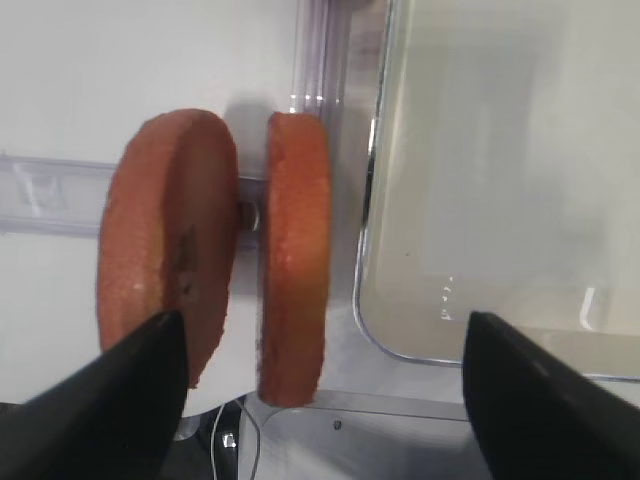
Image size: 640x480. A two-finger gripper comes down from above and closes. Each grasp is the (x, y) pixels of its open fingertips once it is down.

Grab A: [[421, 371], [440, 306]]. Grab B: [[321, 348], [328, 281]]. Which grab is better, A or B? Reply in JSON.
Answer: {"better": "A", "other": "misses"}

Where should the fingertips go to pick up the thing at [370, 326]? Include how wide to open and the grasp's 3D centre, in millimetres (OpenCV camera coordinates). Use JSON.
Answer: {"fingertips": [[380, 361], [411, 303]], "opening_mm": 33, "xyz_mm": [35, 53, 226]}

